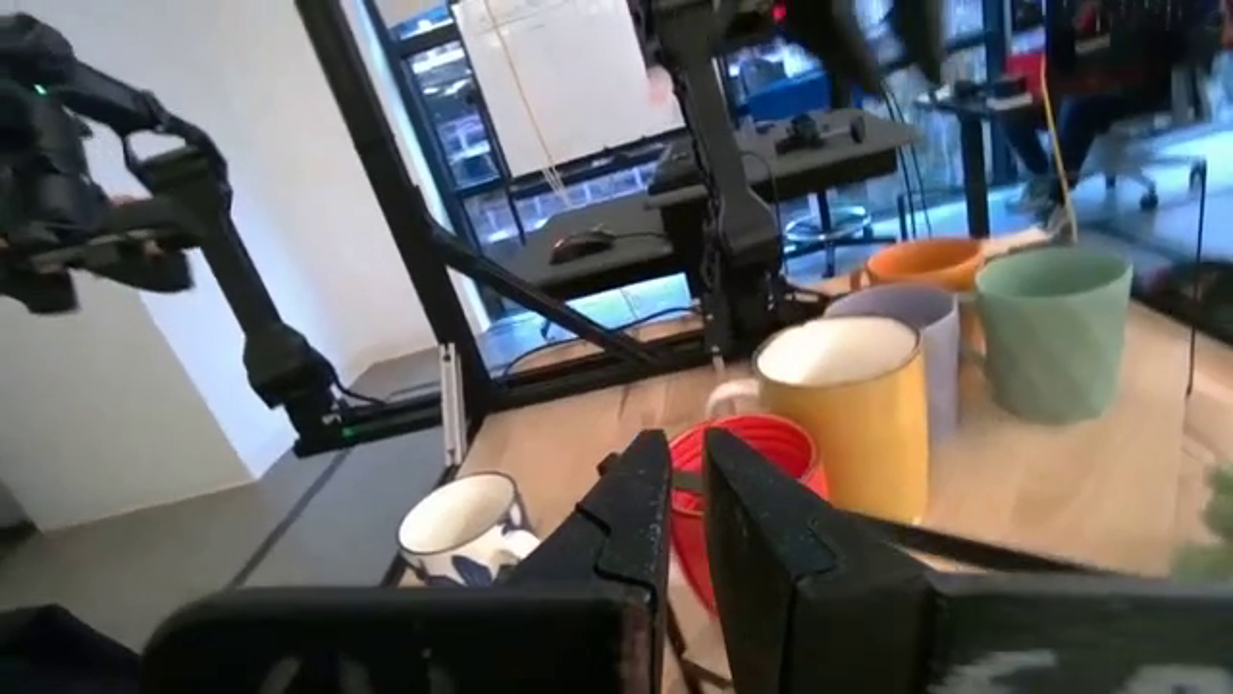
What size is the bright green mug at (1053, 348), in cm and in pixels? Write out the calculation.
Physical span ≈ 12.7 cm
Endpoints: (1053, 247), (1053, 423)
Span in pixels = 423 - 247 = 176 px
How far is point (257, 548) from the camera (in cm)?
239.2
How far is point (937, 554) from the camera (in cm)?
18.7
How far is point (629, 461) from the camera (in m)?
0.089
